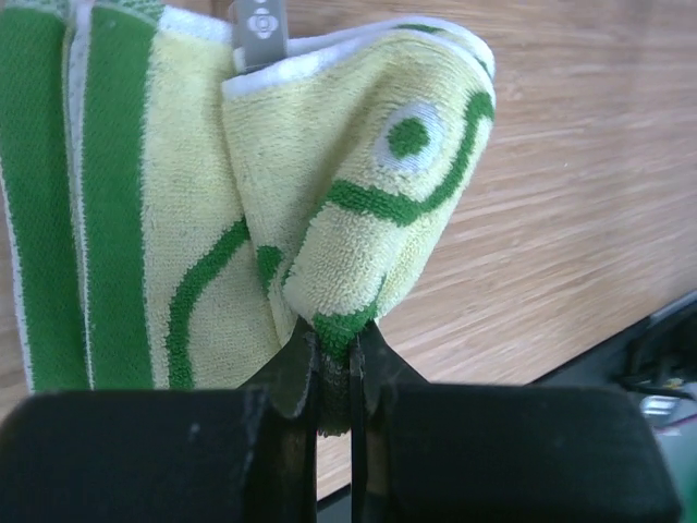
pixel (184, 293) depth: 131 millimeters
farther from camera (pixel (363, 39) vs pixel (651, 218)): pixel (651, 218)
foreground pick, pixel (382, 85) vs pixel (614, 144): pixel (382, 85)
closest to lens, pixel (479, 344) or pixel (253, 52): pixel (253, 52)
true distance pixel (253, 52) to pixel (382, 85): 39 millimeters
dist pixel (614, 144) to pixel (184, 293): 278 millimeters
